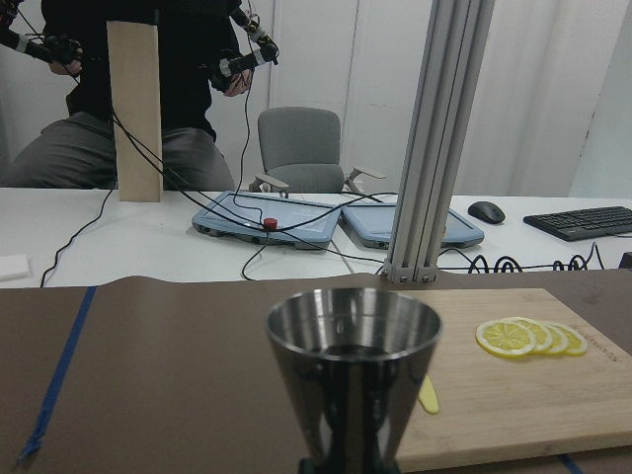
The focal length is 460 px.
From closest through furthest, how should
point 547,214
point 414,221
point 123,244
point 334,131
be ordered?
point 414,221 < point 123,244 < point 547,214 < point 334,131

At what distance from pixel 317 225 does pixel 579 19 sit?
76.47 inches

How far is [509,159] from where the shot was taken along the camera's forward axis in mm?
2552

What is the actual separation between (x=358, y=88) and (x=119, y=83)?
166.9cm

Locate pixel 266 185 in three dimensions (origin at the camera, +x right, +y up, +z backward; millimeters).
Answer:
(-203, 219, -1844)

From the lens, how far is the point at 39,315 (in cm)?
47.4

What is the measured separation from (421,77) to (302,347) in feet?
1.50

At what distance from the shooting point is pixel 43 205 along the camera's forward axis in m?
1.02

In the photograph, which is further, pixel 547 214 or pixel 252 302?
pixel 547 214

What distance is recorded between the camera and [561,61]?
2226 mm

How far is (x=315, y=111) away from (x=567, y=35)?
1.27m

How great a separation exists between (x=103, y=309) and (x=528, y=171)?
7.910ft

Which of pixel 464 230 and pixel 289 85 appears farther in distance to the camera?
pixel 289 85

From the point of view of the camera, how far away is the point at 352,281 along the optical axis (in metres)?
0.59

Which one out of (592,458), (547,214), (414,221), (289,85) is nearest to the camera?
(592,458)

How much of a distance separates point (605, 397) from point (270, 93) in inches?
86.12

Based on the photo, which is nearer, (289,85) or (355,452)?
(355,452)

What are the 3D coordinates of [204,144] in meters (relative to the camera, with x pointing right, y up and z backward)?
(-0.334, 0.284, -1.374)

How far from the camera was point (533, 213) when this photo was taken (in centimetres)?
131.6

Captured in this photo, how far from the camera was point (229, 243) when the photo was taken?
3.057ft

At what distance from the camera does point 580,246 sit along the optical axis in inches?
43.86

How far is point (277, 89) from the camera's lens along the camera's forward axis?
2.36 m

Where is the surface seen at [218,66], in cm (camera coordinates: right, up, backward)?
(-24.4, 43.1, -114.4)
